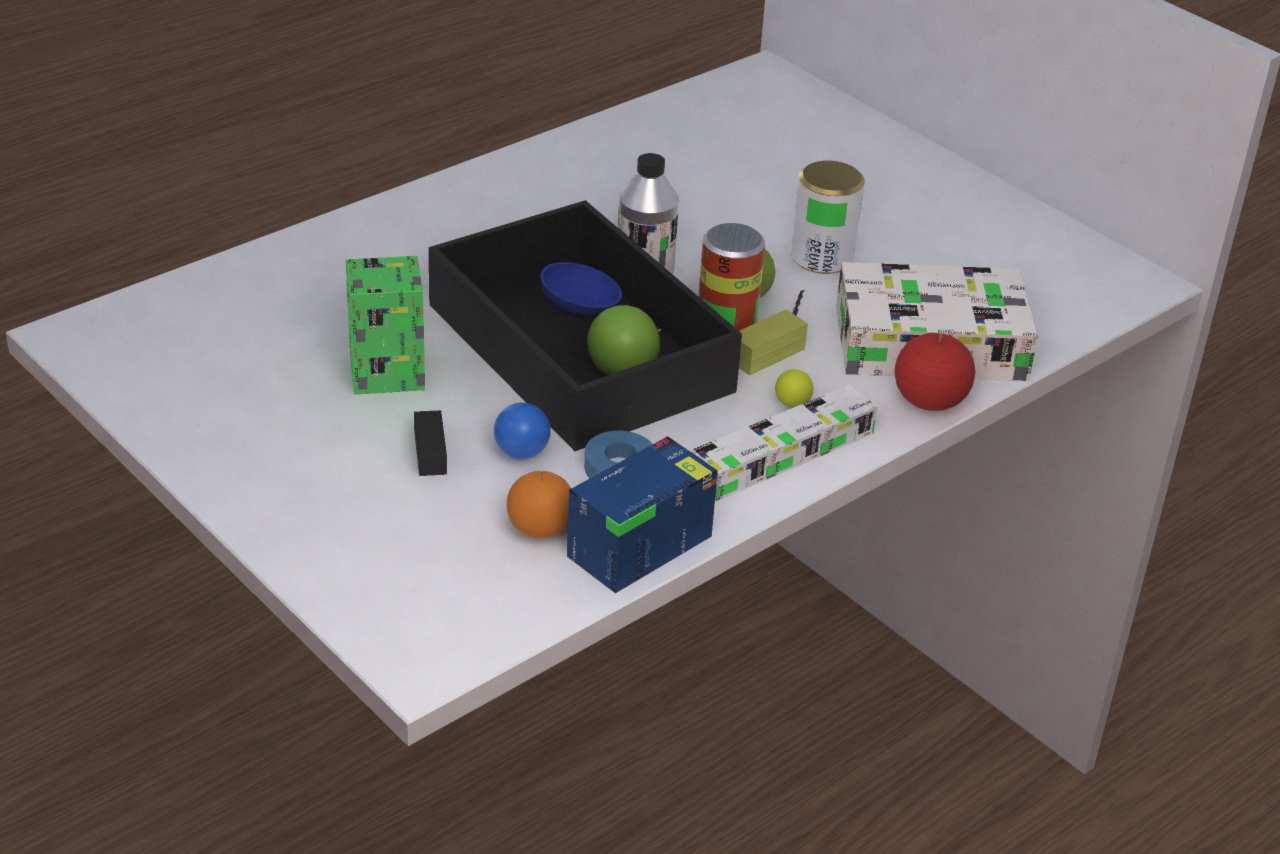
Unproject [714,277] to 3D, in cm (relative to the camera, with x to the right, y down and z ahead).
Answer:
(7.8, -15.7, 214.9)

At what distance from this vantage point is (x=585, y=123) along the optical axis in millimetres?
2578

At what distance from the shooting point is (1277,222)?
401.6 centimetres

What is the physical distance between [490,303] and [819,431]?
1.207ft

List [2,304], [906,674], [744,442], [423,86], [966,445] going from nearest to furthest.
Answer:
[744,442], [966,445], [906,674], [2,304], [423,86]

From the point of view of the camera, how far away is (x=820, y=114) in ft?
8.614

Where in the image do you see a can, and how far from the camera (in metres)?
(732, 272), 2.138 metres

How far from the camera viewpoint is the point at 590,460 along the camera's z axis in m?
2.005

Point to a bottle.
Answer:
[651, 210]

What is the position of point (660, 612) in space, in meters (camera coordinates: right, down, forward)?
(0.030, 0.276, 3.036)

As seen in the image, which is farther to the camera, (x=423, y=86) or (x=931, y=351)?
(x=423, y=86)

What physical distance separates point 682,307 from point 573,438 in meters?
0.217

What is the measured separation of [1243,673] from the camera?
9.816 feet

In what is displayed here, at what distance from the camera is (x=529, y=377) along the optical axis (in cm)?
208.1

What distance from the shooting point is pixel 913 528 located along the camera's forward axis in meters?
2.904

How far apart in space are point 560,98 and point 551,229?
6.764ft

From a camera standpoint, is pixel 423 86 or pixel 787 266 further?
pixel 423 86

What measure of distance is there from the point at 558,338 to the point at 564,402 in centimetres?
18.0

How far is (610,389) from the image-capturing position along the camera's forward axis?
6.648 ft
